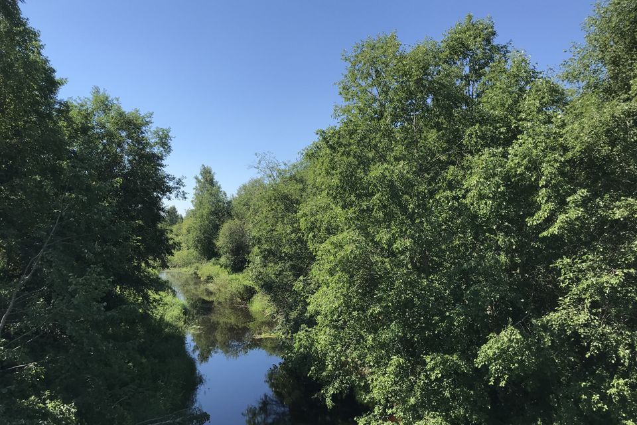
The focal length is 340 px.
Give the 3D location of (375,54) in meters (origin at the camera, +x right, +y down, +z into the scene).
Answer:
(2.31, -6.45, 13.66)

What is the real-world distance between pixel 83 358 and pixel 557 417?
13.5m

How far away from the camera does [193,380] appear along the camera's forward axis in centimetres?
1931

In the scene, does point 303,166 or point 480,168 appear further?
point 303,166

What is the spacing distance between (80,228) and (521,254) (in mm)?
13980

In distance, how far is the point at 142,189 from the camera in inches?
803

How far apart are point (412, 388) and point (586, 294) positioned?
5890 millimetres

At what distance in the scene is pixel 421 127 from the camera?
44.0 feet

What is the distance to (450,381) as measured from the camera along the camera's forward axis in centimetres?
1077

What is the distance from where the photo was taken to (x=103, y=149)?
726 inches

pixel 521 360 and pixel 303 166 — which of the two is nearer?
pixel 521 360

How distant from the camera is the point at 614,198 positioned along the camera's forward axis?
9.39 meters

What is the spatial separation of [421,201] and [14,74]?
41.7 ft

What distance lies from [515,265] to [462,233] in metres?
2.26

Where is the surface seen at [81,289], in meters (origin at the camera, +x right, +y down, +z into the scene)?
(-6.19, 2.01, 8.77)

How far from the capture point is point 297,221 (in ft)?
88.8

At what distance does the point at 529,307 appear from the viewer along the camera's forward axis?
10.5 metres

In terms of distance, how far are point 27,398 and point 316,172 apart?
41.6 ft

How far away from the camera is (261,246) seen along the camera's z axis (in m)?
28.9

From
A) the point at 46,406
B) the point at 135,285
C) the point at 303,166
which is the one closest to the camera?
the point at 46,406

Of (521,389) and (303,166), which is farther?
(303,166)

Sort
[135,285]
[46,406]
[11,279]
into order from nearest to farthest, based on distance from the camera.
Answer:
[46,406] → [11,279] → [135,285]

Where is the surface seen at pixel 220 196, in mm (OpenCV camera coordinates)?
(-21148, -3369, 72438)
